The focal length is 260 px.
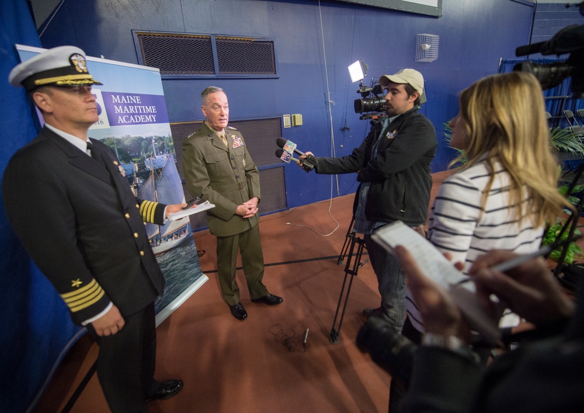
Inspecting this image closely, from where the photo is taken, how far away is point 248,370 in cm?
167

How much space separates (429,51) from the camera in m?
5.03

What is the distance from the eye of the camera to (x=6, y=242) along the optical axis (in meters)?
1.33

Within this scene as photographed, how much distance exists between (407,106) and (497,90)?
2.91 feet

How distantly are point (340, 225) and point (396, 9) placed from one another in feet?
12.6

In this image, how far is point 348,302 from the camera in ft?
7.18

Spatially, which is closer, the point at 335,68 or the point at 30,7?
the point at 30,7

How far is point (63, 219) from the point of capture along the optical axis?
95 centimetres

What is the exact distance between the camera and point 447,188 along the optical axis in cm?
79

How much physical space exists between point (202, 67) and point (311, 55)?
1698 mm

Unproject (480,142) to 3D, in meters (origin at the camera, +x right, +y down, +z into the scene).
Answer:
(0.61, -0.21, 0.83)

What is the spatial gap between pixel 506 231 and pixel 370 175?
854 millimetres

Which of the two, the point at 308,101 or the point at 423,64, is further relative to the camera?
the point at 423,64

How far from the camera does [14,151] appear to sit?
1.43 metres

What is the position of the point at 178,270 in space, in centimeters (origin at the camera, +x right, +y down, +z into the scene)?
(-101, 57, 228)

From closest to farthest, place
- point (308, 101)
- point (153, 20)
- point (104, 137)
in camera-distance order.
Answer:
point (104, 137)
point (153, 20)
point (308, 101)

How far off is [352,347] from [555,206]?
4.84ft

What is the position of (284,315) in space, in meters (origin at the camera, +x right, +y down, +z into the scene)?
(-0.06, 0.90, 2.12)

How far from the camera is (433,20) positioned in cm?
496

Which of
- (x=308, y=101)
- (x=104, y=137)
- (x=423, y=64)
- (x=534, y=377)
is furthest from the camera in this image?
(x=423, y=64)

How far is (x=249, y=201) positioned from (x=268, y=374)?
119cm

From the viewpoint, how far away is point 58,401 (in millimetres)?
1537

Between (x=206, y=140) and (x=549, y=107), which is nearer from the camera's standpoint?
(x=206, y=140)
